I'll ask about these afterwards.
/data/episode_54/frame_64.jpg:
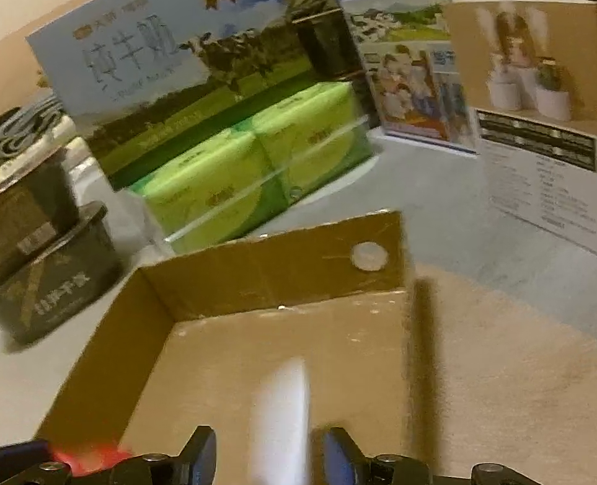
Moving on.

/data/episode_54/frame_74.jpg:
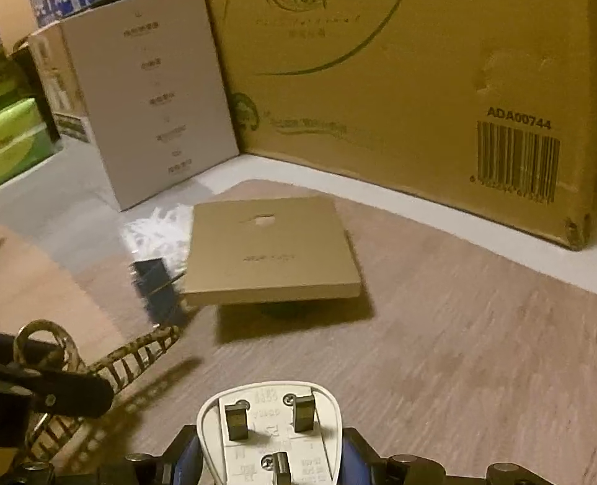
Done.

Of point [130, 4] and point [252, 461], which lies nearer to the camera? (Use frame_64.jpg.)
Point [252, 461]
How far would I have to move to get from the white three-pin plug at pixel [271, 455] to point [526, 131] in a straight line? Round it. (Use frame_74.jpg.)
23 centimetres
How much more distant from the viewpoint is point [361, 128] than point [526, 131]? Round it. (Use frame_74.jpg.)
9 centimetres
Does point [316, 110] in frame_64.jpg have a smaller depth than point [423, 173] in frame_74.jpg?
Nope
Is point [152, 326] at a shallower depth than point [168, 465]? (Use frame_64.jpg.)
Nope
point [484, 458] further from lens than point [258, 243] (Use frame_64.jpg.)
Nope
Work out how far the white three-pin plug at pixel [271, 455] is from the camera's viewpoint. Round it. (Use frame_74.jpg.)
12 centimetres
